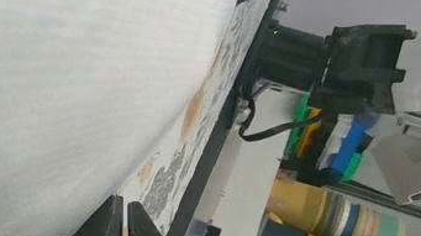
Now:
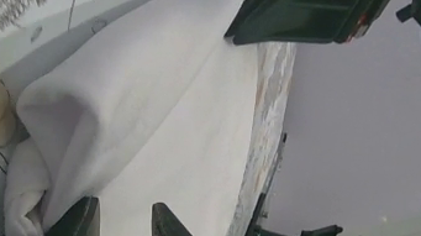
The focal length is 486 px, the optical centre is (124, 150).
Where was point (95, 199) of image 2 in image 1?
moved
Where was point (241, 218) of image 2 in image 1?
[254, 3]
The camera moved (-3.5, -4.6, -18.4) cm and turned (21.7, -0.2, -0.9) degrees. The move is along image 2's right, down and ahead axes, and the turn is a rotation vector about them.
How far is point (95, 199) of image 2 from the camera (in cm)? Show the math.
Same point in image 1: it moved, so can't triangulate
Estimated depth ≈ 14.5 cm
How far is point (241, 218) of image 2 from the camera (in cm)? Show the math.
Same point in image 1: (254, 3)
Lens distortion: small
Corrected for the turn = (254, 3) rotated by (-21.7, 0.2, 0.9) degrees = (252, 193)
Shift in y = 193 − 218 = -25 px
Pixels from centre = 193 − 150 = 43 px
Depth = (focal length × move down − pixels from centre × move ahead) ÷ shift = (486 × (-4.6) − 43 × (-18.4)) ÷ (-25) = (-2235.6 − (-791.2)) ÷ (-25) = -1444.4 ÷ (-25) = 57.8 cm
